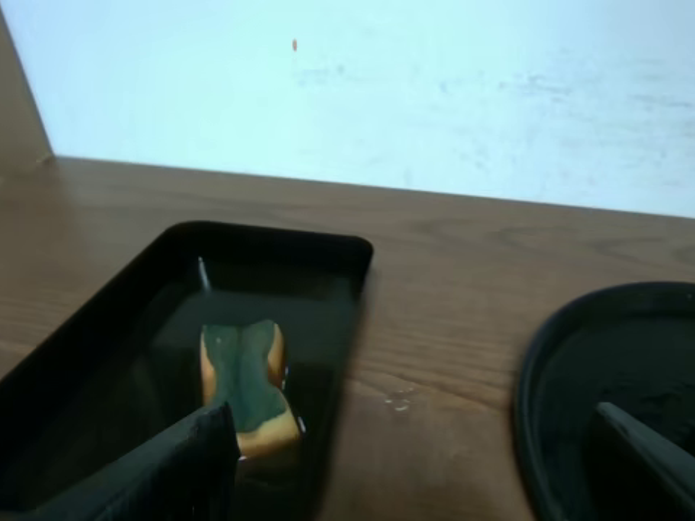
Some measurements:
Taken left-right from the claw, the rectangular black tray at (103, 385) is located 20.8 centimetres left.
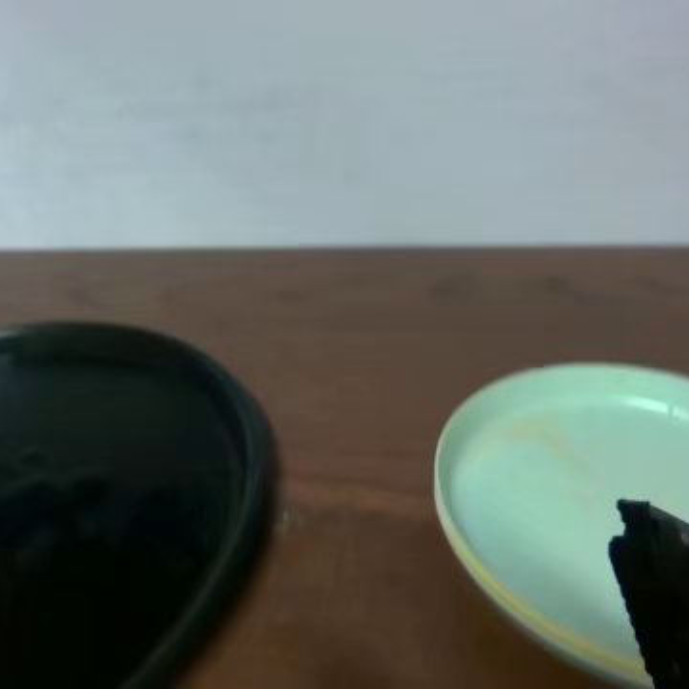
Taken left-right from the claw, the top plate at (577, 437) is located 15.9 centimetres right.
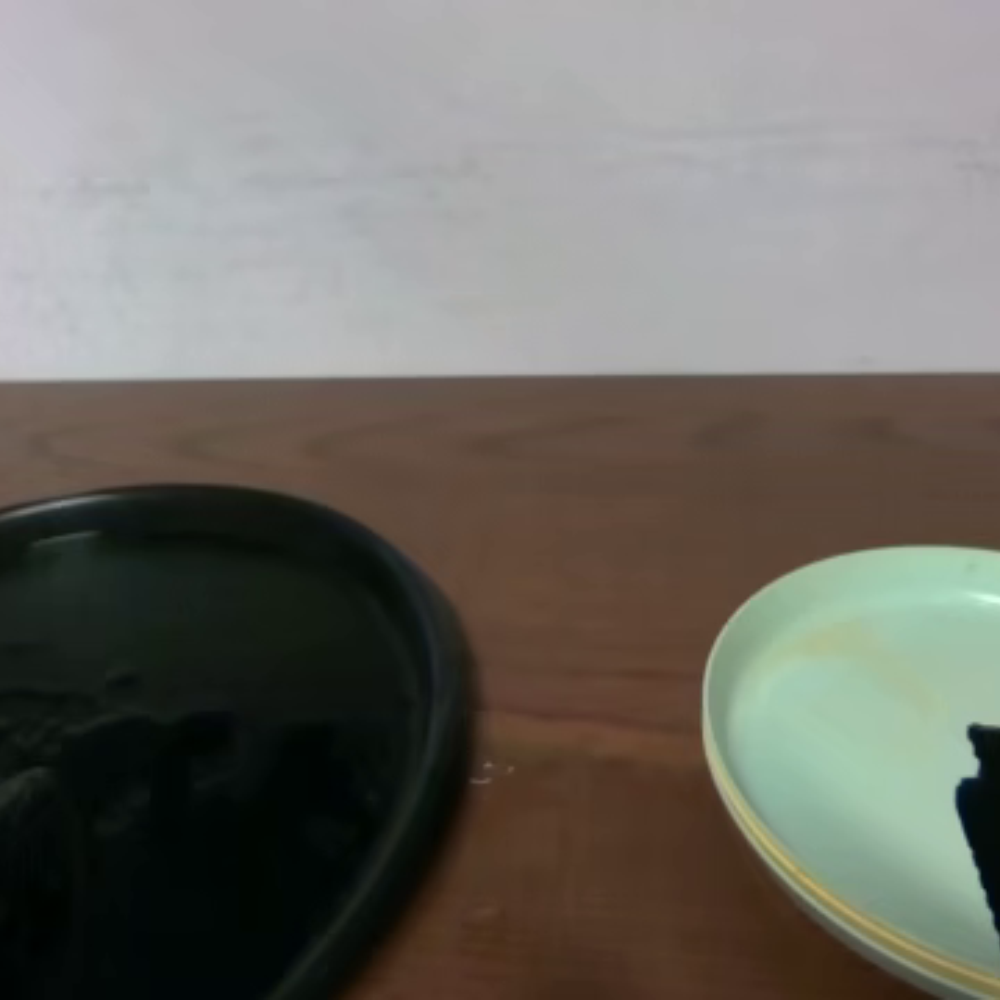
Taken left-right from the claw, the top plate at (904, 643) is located 15.9 centimetres right.
